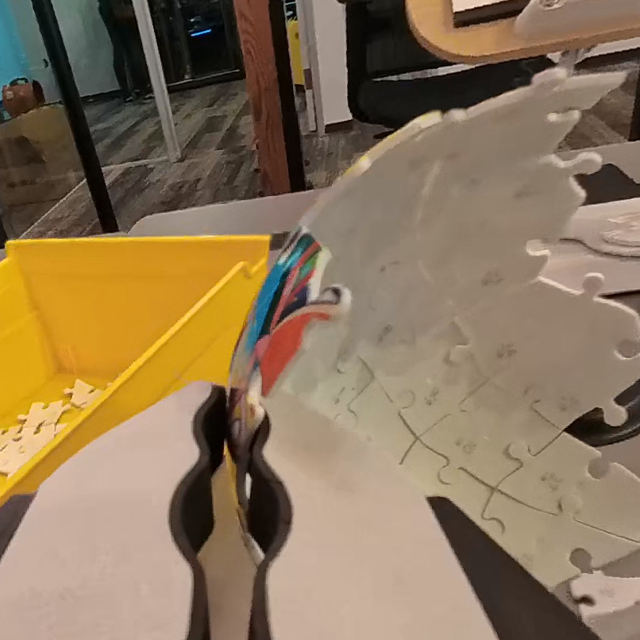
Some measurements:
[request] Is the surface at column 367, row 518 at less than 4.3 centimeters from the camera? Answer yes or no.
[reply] no
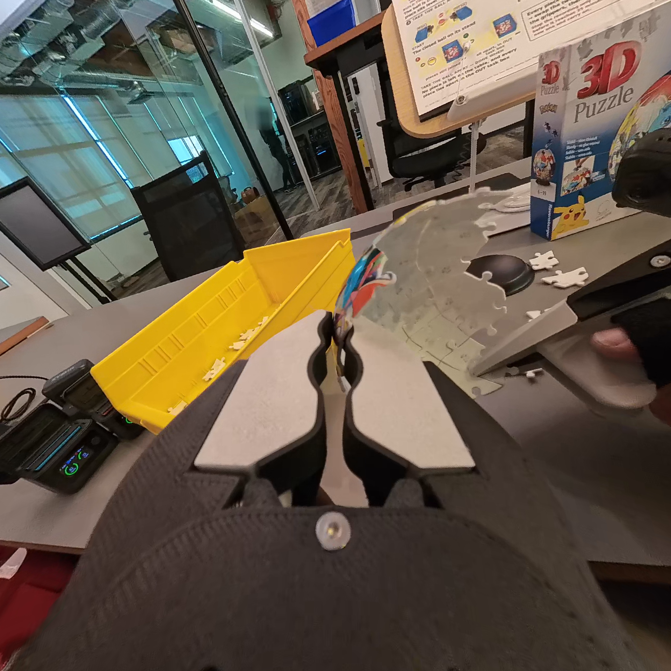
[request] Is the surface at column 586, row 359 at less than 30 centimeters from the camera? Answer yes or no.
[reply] yes
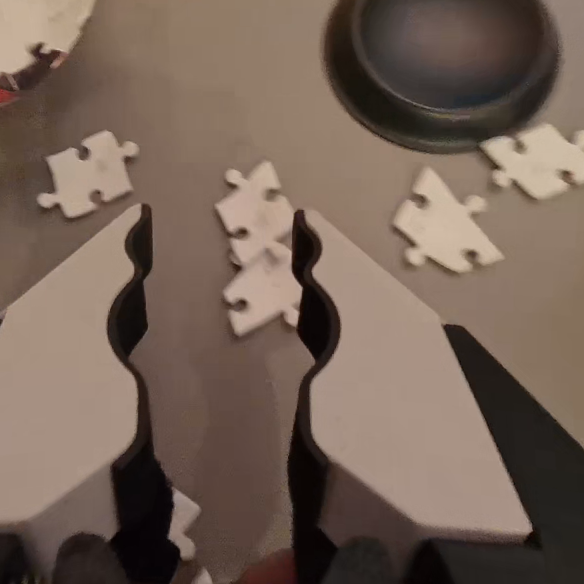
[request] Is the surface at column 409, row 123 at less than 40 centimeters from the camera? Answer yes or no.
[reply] yes
